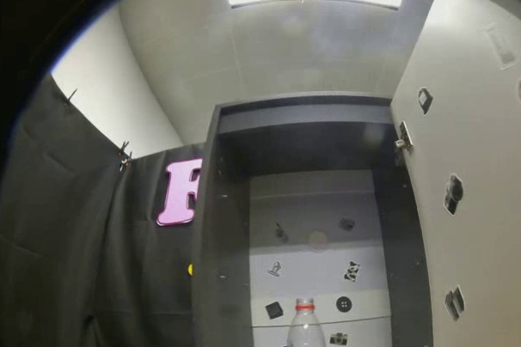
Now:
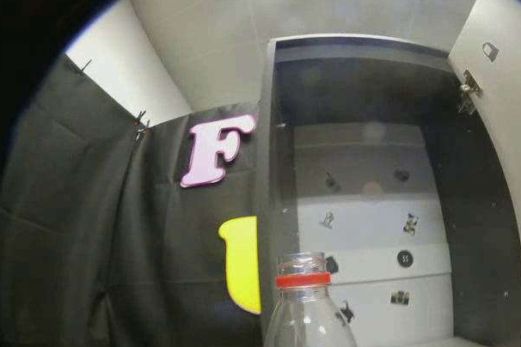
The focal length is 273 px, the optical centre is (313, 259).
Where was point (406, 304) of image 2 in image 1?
[344, 344]
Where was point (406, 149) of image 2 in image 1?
[354, 196]
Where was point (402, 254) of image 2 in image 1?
[341, 300]
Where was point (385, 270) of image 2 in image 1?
[325, 314]
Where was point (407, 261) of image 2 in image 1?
[345, 306]
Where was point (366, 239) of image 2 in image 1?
[309, 286]
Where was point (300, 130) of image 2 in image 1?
[256, 181]
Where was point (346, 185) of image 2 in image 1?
[293, 236]
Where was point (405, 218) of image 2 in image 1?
[347, 266]
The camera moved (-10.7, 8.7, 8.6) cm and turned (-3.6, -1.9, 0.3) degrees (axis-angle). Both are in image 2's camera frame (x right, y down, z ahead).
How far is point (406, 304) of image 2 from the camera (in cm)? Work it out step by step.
Match in image 1: (344, 344)
Lens distortion: too large to triangulate
Estimated depth ≈ 60.0 cm
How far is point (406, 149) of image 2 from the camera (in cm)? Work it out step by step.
Match in image 1: (354, 196)
Lens distortion: too large to triangulate
Estimated depth ≈ 63.3 cm
